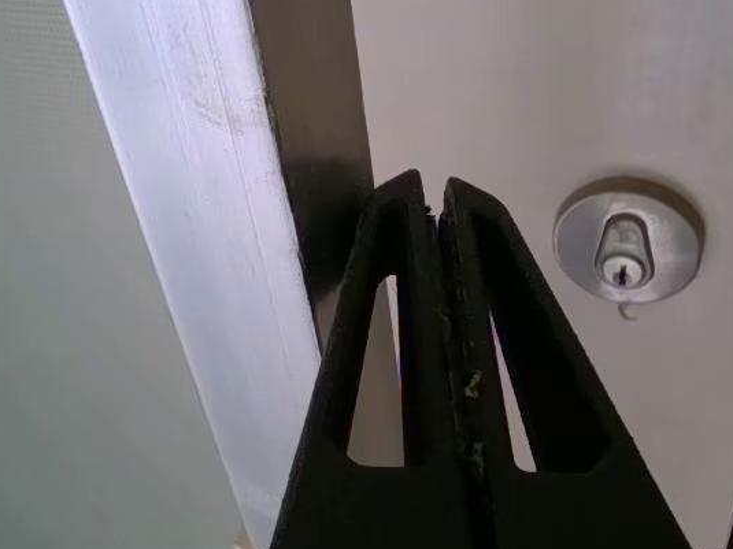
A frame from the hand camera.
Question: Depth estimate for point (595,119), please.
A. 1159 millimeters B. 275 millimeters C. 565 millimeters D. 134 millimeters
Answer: B

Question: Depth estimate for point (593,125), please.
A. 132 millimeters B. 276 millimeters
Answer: B

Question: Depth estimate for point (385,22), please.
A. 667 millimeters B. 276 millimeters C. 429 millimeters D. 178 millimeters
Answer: B

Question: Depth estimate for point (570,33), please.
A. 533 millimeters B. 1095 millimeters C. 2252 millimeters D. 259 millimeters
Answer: D

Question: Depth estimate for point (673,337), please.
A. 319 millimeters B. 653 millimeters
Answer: A

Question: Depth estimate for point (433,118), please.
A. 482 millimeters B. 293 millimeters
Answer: B

